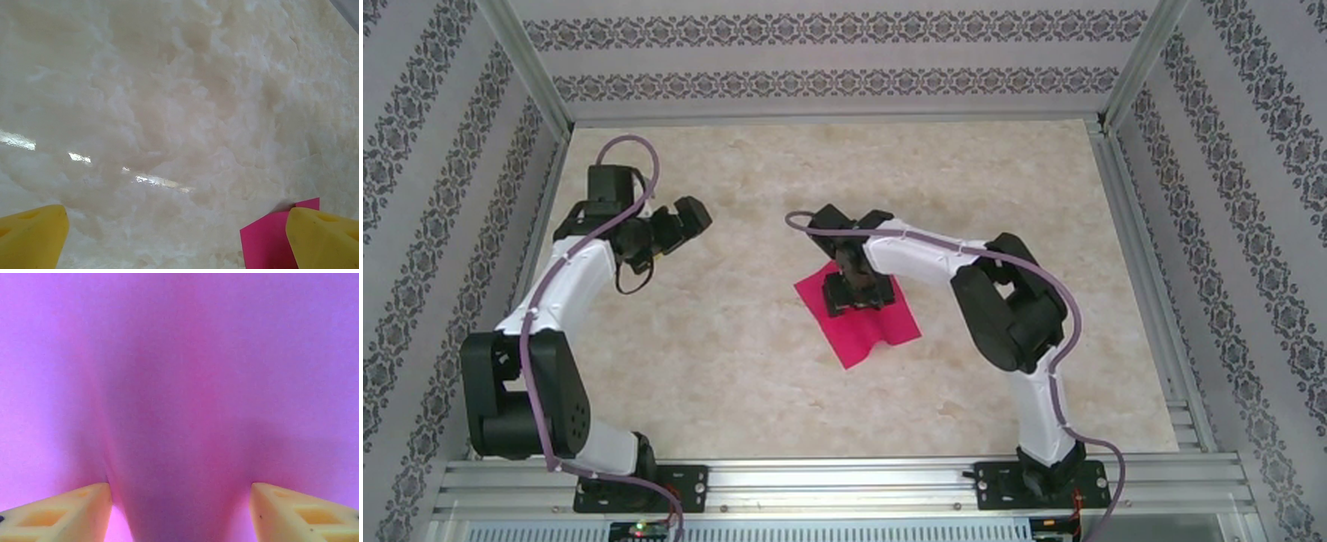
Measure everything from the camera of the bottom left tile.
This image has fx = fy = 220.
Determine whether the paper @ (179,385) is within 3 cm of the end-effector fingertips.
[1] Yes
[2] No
2
